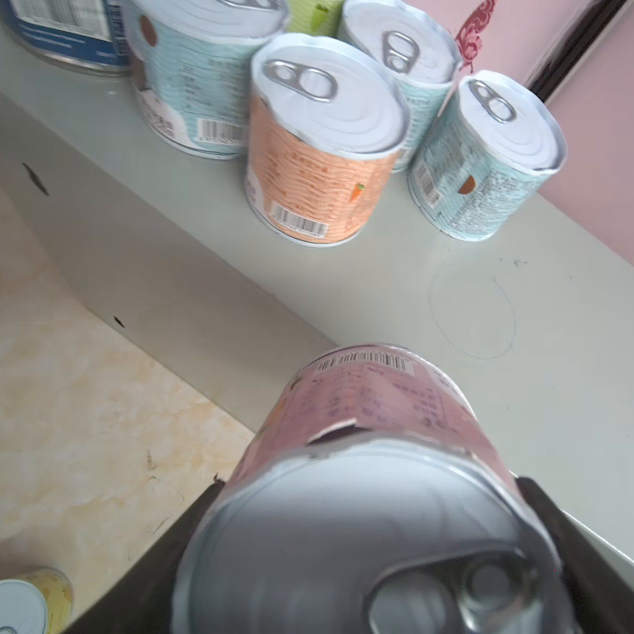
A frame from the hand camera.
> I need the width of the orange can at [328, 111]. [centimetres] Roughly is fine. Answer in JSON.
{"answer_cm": 7}
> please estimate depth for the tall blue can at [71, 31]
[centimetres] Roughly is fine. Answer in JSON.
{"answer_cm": 17}
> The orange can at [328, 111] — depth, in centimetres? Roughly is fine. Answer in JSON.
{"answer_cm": 16}
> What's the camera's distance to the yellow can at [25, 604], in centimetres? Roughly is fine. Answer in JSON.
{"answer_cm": 30}
